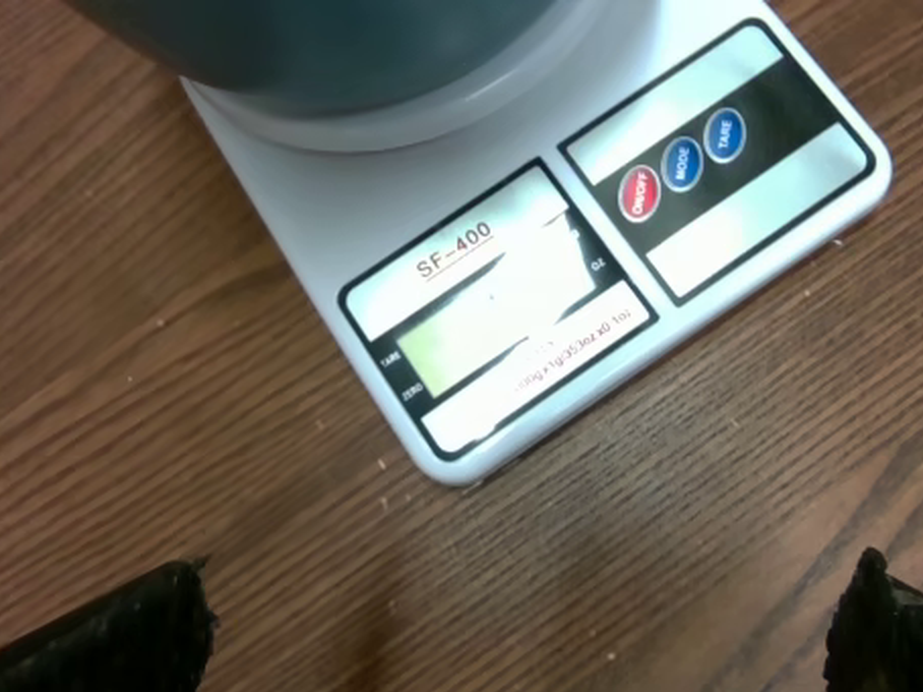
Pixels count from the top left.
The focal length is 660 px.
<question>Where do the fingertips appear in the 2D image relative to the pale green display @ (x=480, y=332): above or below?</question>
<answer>below</answer>
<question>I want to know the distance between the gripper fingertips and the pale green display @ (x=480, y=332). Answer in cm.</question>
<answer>9</answer>
